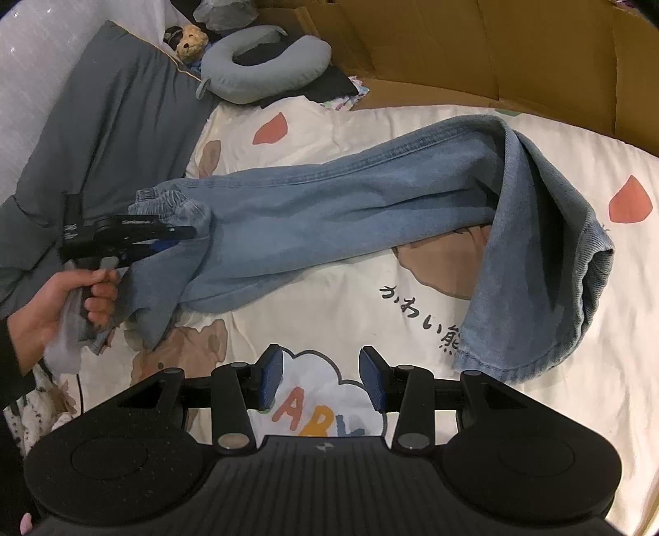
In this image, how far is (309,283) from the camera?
353mm

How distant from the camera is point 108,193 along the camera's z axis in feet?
1.803

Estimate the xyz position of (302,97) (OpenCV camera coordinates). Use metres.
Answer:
(-0.049, -0.344, 0.508)

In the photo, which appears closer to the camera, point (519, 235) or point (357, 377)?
point (519, 235)

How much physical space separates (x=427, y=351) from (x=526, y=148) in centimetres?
19.6

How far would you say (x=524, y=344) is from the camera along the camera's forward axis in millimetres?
187

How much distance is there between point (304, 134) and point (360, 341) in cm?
38.4

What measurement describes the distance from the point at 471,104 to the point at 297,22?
441 mm

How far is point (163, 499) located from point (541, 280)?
242mm

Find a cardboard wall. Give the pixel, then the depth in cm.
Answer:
[494,49], 31.5 cm

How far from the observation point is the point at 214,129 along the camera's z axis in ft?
1.973

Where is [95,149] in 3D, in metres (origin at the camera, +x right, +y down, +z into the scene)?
(-0.525, -0.288, 0.489)

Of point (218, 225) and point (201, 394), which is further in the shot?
point (218, 225)

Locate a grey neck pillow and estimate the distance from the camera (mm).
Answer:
[263, 69], 498 mm

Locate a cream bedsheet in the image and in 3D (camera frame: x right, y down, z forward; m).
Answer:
(338, 313), at (0.011, 0.039, 0.318)

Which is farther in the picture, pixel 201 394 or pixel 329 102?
pixel 329 102

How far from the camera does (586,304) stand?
0.117 meters

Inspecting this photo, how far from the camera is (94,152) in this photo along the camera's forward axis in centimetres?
48.9

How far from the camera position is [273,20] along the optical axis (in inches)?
21.39

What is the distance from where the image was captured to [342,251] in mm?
334
